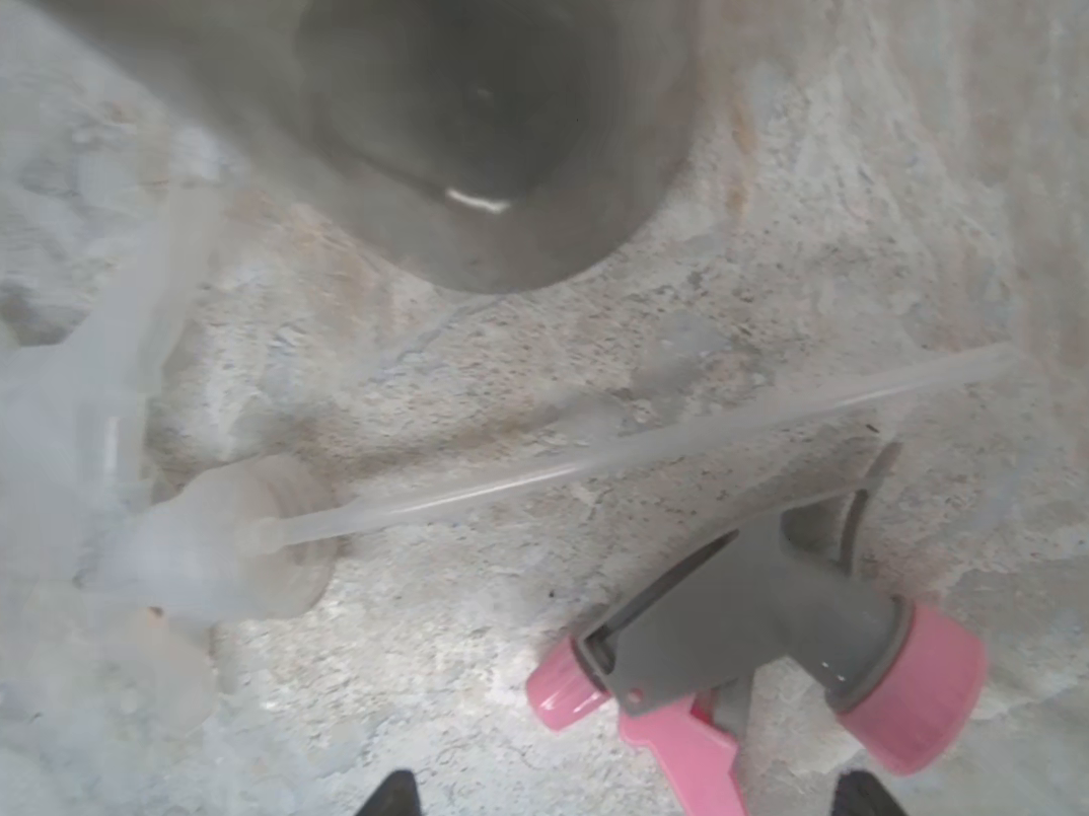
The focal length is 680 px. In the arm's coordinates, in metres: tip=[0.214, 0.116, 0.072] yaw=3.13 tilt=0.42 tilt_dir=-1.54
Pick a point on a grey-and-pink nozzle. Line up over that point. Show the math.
Grey-and-pink nozzle: pixel (770, 629)
Where the gripper would land: (634, 662)
Offset right in the image ~ 0.028 m
Offset up in the image ~ 0.007 m
Image right, in the arm's axes = (cos(yaw), sin(yaw)) = (cos(3.13), sin(3.13)) = (-1.000, 0.012)
Image up, in the arm's axes = (-sin(yaw), cos(yaw)) = (-0.012, -1.000)
Move = offset right * image right + offset up * image up = 0.028 * (-1.000, 0.012) + 0.007 * (-0.012, -1.000) = (-0.028, -0.007) m
Goal = tip + move = (0.214, 0.116) + (-0.028, -0.007) = (0.186, 0.109) m
Length of the move = sqrt((-0.028)**2 + (-0.007)**2) = 0.029 m
Lined up before the move (within 0.02 m)? 0.029 >= 0.02, so no
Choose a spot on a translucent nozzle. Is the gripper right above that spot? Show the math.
Translucent nozzle: pixel (124, 454)
Where the gripper would land: (634, 662)
Offset right in the image ~ -0.109 m
Offset up in the image ~ 0.040 m
Image right, in the arm's axes = (cos(yaw), sin(yaw)) = (cos(3.13), sin(3.13)) = (-1.000, 0.012)
Image up, in the arm's axes = (-sin(yaw), cos(yaw)) = (-0.012, -1.000)
Move = offset right * image right + offset up * image up = -0.109 * (-1.000, 0.012) + 0.040 * (-0.012, -1.000) = (0.109, -0.041) m
Goal = tip + move = (0.214, 0.116) + (0.109, -0.041) = (0.323, 0.075) m
Length of the move = sqrt(0.109**2 + (-0.041)**2) = 0.116 m
Lined up (within 0.02 m)? 0.116 >= 0.02, so no
